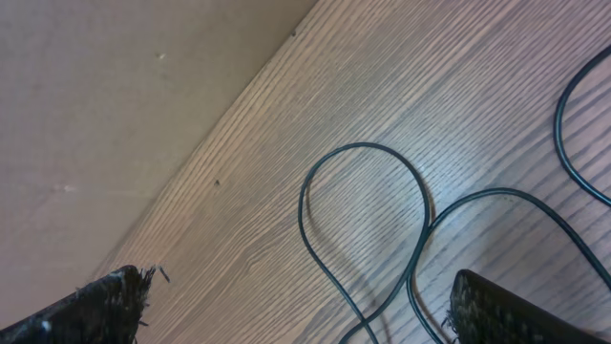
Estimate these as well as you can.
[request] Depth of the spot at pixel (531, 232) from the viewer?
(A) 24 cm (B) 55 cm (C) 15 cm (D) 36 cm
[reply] (A)
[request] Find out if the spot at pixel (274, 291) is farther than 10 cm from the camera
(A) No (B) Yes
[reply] (B)
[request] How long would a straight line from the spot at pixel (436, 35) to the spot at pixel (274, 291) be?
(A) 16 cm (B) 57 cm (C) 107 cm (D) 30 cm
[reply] (D)
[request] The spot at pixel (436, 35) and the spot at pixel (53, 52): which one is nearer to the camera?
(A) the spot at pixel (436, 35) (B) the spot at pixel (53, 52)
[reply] (B)
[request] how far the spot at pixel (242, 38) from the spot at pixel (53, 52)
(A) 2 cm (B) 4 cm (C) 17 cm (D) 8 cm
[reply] (C)
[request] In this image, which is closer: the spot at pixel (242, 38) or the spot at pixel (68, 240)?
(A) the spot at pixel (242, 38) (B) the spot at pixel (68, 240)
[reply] (A)
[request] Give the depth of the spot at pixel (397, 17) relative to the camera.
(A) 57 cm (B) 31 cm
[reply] (B)
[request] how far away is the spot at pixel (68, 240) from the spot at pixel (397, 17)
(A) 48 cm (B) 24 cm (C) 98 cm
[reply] (A)
